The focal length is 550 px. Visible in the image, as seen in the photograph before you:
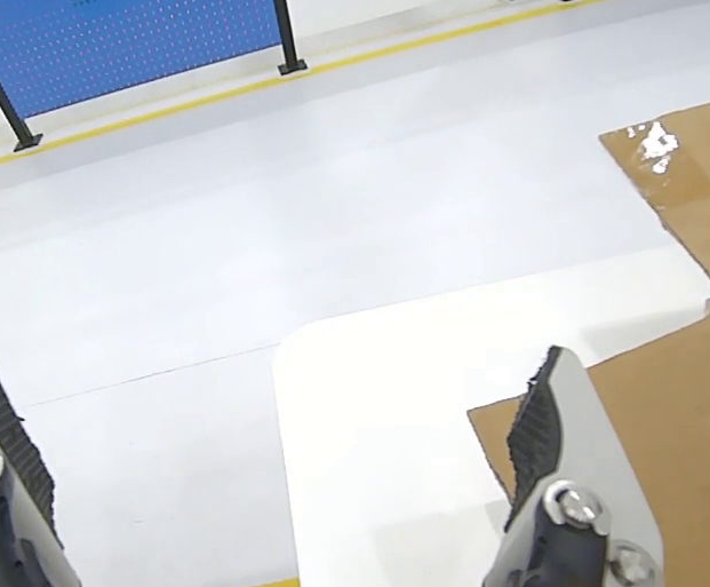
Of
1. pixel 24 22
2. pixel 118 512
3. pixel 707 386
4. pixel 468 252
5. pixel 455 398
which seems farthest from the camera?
pixel 24 22

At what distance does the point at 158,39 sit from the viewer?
8.480 feet

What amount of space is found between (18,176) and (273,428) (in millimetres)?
1992

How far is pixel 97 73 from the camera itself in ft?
8.498

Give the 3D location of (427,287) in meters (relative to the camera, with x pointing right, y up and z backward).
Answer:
(0.201, 0.014, -1.613)

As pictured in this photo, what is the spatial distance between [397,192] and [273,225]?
436mm

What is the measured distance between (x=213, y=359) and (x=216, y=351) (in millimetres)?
28

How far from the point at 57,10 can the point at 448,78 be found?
1.807 m

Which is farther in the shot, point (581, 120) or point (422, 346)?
point (581, 120)

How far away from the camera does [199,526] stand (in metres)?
1.136

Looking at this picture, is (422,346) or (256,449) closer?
(422,346)

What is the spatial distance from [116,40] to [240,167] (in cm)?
104.2

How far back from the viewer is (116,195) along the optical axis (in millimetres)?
2161

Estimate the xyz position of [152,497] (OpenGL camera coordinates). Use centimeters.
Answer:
(-46.3, -47.1, -118.9)

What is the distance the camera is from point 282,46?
2.753 m

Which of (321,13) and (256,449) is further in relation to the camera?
(321,13)

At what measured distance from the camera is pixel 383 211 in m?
1.877

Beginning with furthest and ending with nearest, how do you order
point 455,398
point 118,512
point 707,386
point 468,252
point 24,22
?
point 24,22
point 468,252
point 118,512
point 455,398
point 707,386

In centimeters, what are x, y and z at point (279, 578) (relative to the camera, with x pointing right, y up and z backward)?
(-14.7, -57.3, -106.1)

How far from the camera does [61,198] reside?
220.4cm

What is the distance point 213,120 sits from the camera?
8.329ft

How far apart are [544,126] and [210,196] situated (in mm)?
1255

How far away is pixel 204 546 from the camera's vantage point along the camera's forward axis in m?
1.106
